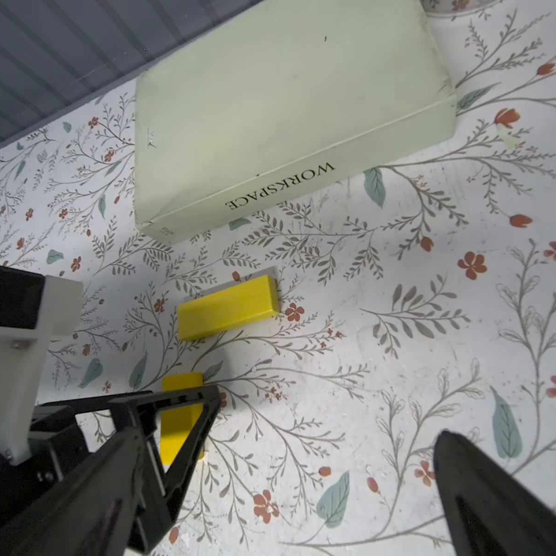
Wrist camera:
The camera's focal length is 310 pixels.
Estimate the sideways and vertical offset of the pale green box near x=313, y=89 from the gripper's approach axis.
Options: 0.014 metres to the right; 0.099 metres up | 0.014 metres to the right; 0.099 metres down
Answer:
0.014 metres to the right; 0.099 metres up
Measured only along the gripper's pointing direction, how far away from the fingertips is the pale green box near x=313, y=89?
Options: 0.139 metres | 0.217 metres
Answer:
0.217 metres
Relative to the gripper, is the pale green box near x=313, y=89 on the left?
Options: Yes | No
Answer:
No
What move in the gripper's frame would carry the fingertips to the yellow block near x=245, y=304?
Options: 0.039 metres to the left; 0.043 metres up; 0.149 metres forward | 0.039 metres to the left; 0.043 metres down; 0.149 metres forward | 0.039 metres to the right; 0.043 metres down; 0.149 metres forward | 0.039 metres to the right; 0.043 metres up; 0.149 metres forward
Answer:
0.039 metres to the left; 0.043 metres down; 0.149 metres forward
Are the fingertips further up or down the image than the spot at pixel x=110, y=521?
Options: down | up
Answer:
up
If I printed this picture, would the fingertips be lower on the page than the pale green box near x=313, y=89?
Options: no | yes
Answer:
yes
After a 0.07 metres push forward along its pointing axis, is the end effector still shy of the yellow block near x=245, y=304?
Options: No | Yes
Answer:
Yes
